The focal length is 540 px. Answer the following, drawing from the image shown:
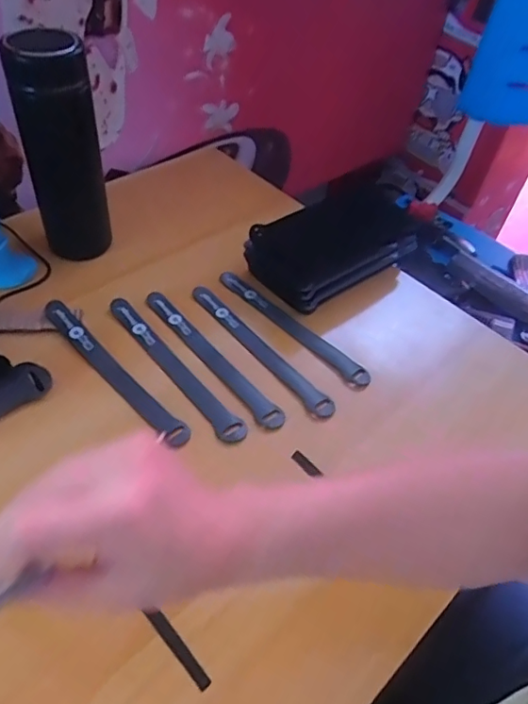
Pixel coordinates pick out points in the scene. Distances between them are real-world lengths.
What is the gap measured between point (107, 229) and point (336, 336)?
29.0cm

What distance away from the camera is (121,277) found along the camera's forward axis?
2.029ft

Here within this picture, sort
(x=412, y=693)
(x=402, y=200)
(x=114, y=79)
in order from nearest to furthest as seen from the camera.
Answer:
(x=412, y=693) < (x=114, y=79) < (x=402, y=200)

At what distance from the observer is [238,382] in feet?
1.656

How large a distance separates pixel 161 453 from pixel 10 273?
0.415m

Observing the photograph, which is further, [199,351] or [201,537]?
[199,351]

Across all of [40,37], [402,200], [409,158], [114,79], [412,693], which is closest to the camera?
[412,693]

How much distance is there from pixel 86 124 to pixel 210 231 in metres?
0.186

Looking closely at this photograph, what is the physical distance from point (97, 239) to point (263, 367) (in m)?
0.257

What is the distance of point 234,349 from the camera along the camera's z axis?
54.0cm

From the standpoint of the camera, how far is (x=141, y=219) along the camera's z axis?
661mm

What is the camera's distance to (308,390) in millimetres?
506

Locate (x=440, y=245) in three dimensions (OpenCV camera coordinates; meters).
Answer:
(0.290, -0.174, 0.885)

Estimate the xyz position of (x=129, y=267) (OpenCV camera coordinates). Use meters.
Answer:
(-0.157, -0.099, 0.631)

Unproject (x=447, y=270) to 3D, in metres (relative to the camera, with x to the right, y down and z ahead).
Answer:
(0.271, -0.121, 0.799)

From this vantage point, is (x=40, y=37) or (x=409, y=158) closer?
(x=40, y=37)

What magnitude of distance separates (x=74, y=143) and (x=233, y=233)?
20.2 centimetres

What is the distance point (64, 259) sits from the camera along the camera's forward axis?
62.0cm

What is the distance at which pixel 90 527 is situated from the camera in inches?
8.61

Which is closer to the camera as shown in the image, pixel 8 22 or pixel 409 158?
pixel 8 22

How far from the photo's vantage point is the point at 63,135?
532mm

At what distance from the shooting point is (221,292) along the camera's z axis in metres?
0.594

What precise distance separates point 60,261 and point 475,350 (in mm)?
475
